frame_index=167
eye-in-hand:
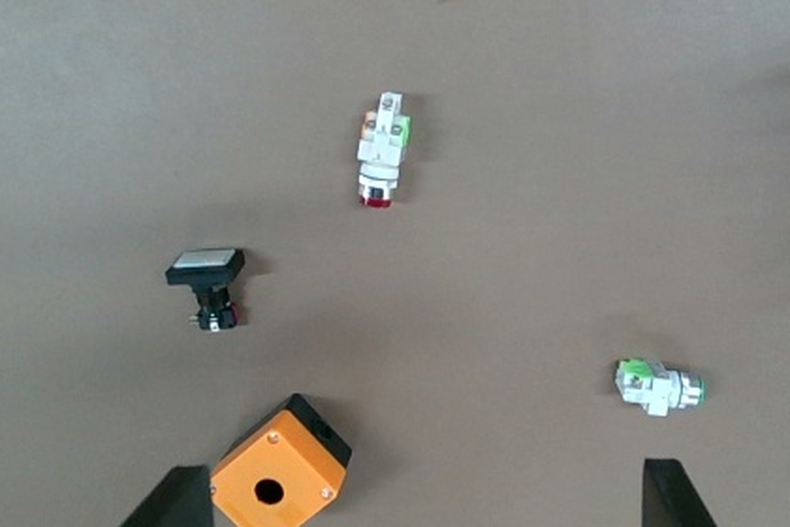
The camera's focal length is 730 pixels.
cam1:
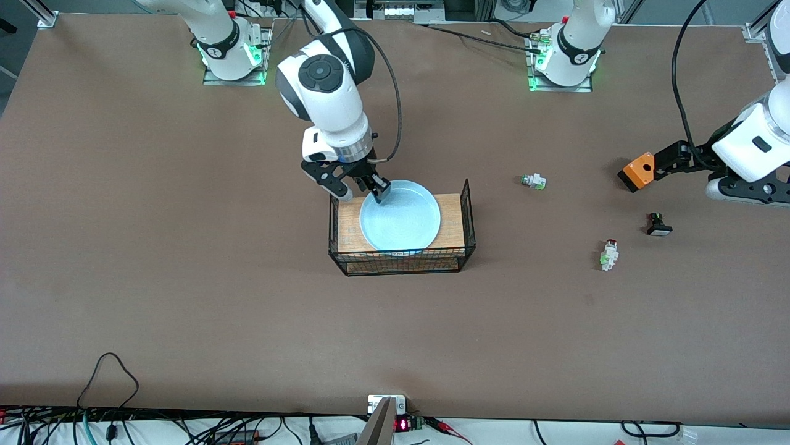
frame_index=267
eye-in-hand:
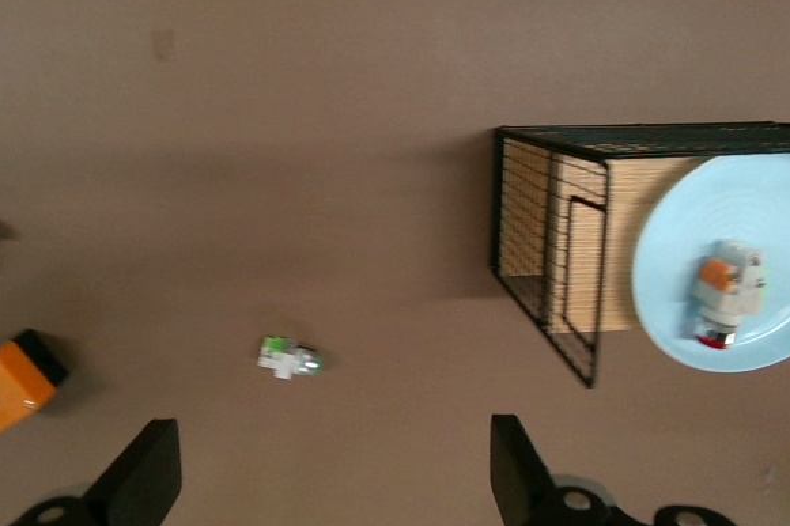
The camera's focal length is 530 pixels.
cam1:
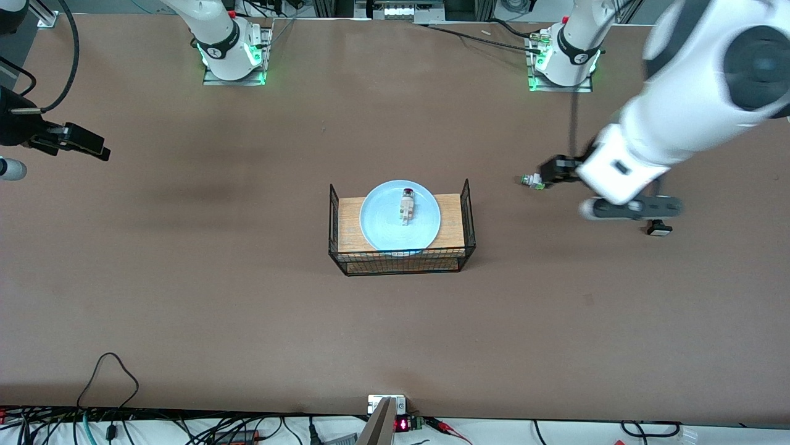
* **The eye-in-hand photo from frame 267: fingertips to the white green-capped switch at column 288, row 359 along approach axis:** 0.388 m.
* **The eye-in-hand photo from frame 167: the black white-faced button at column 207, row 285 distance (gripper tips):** 0.416 m.
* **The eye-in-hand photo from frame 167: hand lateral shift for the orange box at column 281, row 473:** 0.133 m to the left.
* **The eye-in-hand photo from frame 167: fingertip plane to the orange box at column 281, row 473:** 0.349 m.
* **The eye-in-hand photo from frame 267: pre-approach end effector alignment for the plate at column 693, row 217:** 0.257 m to the right and 0.051 m up.
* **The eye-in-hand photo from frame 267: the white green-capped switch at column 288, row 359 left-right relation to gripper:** Left.
